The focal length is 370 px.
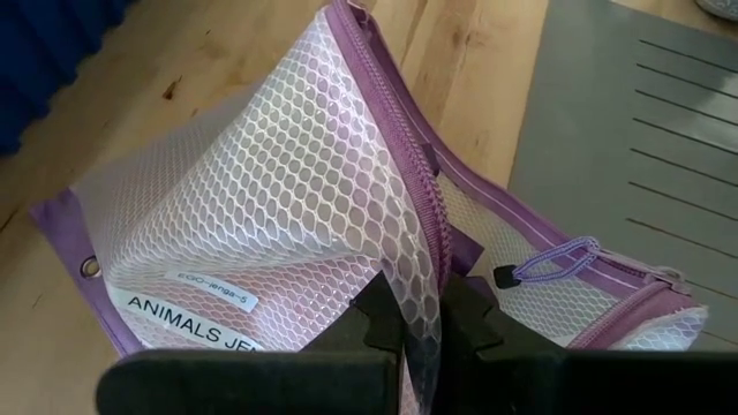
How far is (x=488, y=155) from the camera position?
0.288 m

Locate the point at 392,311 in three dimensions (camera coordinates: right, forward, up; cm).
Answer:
(0.4, 7.2, -1.9)

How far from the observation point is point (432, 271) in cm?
8.5

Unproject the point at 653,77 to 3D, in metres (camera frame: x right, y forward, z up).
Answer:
(0.257, 0.338, 0.124)

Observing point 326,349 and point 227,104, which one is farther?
point 227,104

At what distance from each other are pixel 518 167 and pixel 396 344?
25.6 centimetres

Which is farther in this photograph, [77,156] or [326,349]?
[77,156]

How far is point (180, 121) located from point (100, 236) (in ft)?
0.321

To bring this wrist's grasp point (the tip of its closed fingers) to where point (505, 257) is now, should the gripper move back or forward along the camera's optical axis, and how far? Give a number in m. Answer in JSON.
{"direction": "forward", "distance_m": 0.133}

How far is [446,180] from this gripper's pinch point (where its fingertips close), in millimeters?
169

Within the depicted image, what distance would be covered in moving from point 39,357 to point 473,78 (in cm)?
35.3

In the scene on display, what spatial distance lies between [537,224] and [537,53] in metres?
0.178

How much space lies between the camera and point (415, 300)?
81 millimetres

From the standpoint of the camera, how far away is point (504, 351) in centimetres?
5.7

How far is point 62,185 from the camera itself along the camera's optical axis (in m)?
0.248

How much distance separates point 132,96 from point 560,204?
333mm

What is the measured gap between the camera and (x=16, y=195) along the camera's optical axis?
0.242 meters

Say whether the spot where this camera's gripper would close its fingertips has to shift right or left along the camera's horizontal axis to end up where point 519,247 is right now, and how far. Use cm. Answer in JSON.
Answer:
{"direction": "right", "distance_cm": 8.7}

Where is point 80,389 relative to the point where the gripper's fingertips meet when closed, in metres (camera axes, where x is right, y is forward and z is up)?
(-0.172, 0.096, -0.079)

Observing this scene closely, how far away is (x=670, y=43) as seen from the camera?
35.8cm

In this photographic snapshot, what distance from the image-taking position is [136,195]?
24.0 centimetres

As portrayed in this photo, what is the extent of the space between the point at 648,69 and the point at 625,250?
0.191 m

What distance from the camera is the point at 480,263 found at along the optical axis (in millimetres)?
240

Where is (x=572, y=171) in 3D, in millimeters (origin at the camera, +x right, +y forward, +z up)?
(156, 290, 33)
